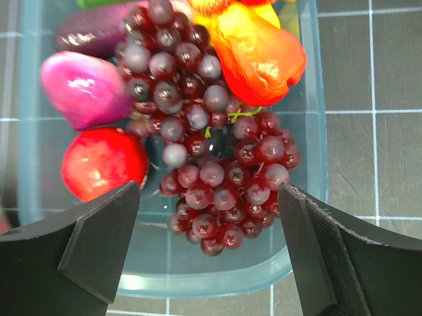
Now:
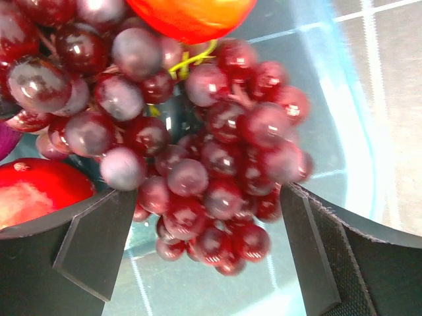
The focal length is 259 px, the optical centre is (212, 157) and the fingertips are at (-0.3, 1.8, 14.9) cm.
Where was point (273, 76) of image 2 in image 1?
[285, 137]
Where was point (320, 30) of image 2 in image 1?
[316, 117]
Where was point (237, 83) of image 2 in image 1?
[263, 134]
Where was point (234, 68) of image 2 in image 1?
[265, 126]
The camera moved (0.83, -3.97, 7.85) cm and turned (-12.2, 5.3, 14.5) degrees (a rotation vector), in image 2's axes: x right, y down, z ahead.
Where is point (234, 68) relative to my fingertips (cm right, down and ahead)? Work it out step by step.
Same point in image 1: (265, 126)
Lens distortion: small
With the camera's turn undone = (265, 126) rotated by (12.2, -5.3, -14.5) degrees = (226, 59)
Parallax in y = 59 - 68 = -9 px, too small to triangulate
Estimated depth ≈ 13.1 cm
Right of the camera = (x - centre x) · depth / focal length = (234 - 212) · 13.1 / 259 = 1.1 cm
Down from the camera = (y - centre y) · depth / focal length = (68 - 157) · 13.1 / 259 = -4.5 cm
From the fingertips = (right, down, depth) - fingertips = (1.1, -4.5, 13.1) - (-0.3, 1.8, 14.9) = (1.4, -6.3, -1.8) cm
Would the fingertips close on that exact spot? no
